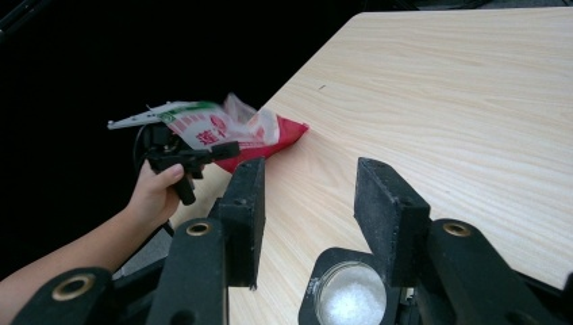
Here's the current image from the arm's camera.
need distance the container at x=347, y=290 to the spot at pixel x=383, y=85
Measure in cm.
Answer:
Close to 34 cm.
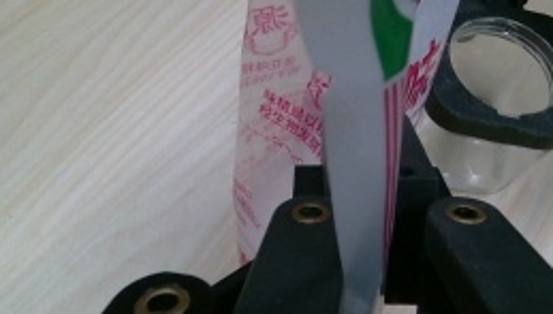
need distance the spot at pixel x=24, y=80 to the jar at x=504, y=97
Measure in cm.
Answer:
Close to 31 cm.
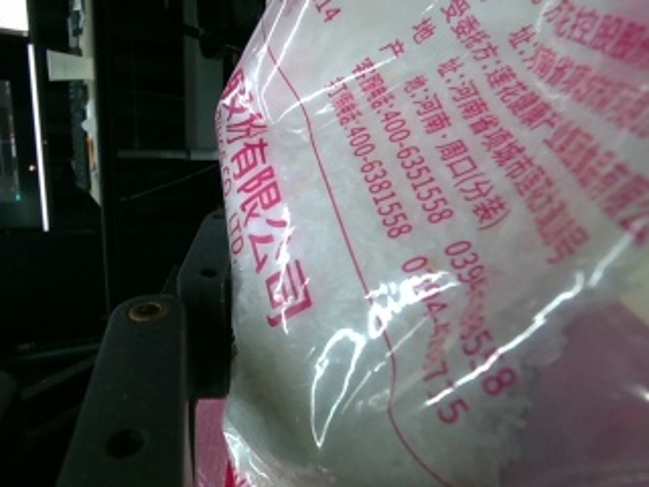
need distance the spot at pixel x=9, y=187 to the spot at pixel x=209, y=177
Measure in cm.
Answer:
Close to 65 cm.
